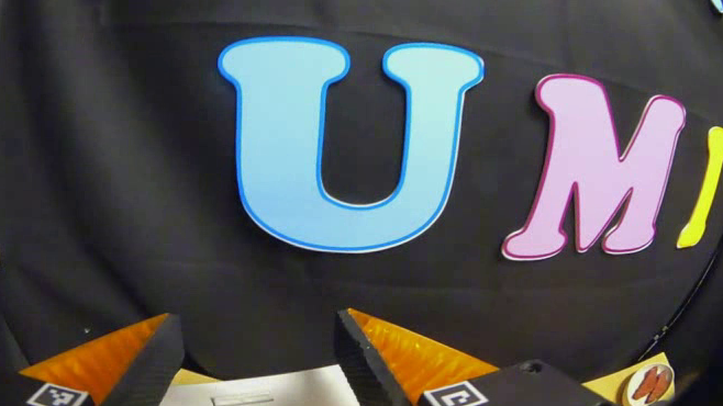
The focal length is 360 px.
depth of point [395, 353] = 120 mm
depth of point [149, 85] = 377 mm
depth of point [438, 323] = 510 mm
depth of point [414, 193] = 450 mm
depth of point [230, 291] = 472 mm
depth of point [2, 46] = 277 mm
